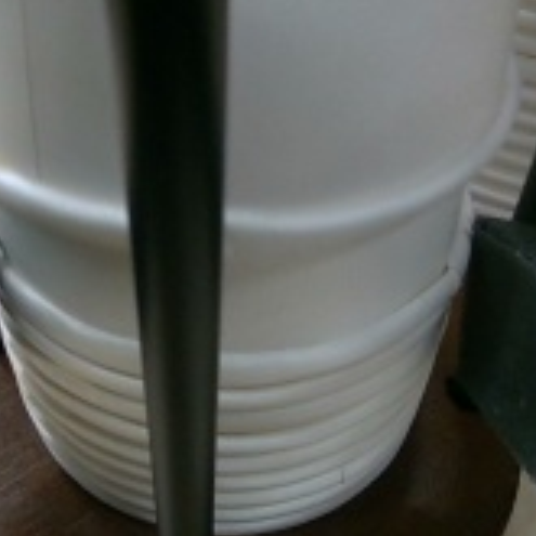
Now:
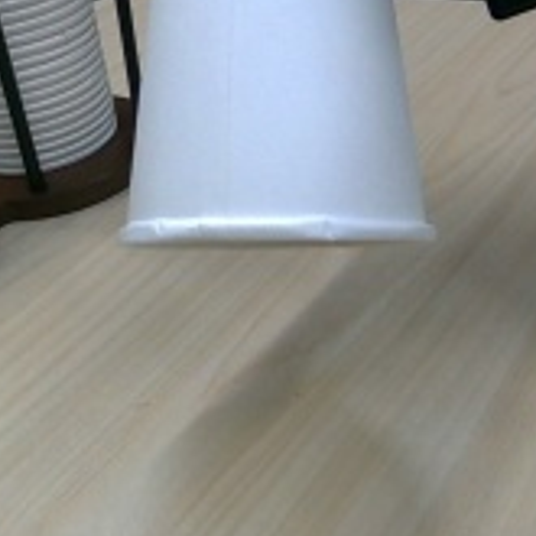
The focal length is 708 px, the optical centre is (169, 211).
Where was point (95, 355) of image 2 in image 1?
out of view
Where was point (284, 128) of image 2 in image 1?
out of view
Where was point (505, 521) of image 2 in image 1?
out of view
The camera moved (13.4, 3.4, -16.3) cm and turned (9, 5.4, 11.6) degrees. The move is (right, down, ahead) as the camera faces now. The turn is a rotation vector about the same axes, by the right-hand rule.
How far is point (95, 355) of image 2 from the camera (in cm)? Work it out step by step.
In image 1: out of view, so can't triangulate
Estimated depth ≈ 23.3 cm
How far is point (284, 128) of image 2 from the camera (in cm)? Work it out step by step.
In image 1: out of view, so can't triangulate
Estimated depth ≈ 14.2 cm
